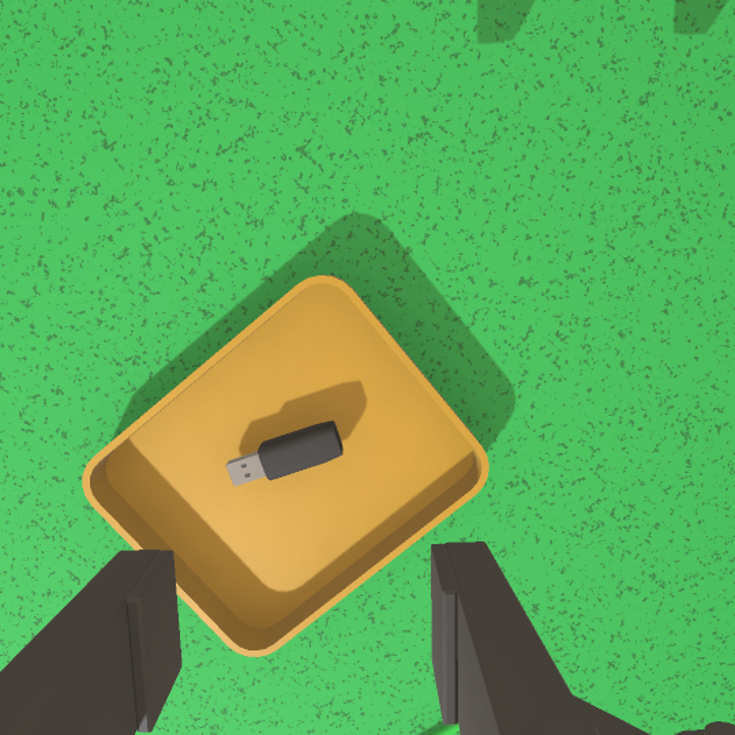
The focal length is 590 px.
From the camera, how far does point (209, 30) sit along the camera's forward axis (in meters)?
0.186

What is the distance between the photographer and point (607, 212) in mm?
199

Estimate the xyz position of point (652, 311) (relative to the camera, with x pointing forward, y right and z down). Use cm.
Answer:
(20.5, 9.9, -1.9)

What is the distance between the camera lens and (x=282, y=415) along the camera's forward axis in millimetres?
204

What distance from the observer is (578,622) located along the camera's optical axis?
22.4cm

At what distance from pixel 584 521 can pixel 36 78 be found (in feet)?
0.786

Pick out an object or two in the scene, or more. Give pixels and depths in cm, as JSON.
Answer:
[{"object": "tray", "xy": [304, 520], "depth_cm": 21.1}, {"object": "plug", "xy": [288, 454], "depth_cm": 19.4}]

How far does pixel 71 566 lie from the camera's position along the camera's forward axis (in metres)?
0.215

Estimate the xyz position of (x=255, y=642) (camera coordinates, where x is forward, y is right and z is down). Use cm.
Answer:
(20.9, -4.0, 9.7)

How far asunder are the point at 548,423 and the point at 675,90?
11.8cm

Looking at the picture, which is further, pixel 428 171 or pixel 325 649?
pixel 325 649

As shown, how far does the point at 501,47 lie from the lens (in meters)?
0.189

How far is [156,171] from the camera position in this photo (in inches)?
7.58

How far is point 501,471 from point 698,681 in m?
0.118

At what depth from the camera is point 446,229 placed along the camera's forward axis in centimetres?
19.8

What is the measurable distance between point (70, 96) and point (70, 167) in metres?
0.022

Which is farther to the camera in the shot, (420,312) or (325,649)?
(325,649)
